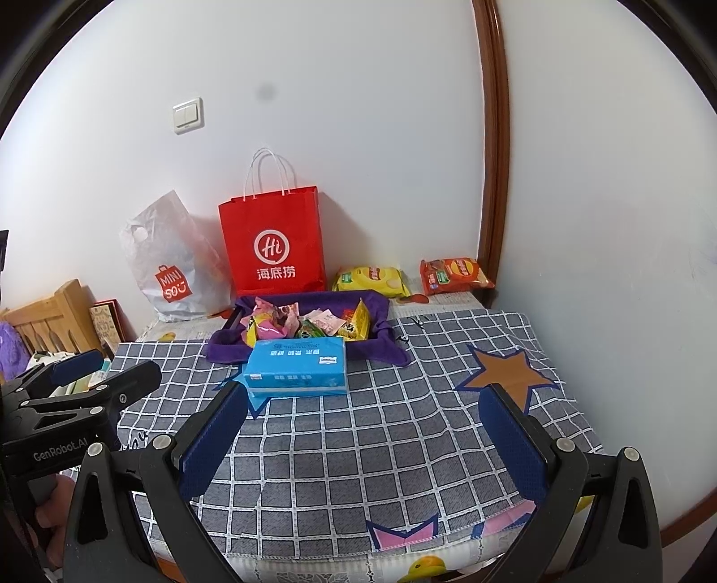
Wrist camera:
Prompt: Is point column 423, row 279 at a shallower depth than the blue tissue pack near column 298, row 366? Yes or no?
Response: no

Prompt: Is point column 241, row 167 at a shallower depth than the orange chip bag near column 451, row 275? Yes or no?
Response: yes

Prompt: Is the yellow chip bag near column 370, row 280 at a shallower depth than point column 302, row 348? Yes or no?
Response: no

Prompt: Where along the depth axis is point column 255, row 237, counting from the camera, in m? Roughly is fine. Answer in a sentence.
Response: Measured from the camera, point column 255, row 237 is 0.58 metres away.

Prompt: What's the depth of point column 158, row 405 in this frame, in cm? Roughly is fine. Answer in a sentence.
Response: From the viewpoint of this photo, point column 158, row 405 is 36 centimetres away.

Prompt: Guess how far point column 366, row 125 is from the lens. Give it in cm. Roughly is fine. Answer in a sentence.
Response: In this image, the depth of point column 366, row 125 is roughly 57 centimetres.

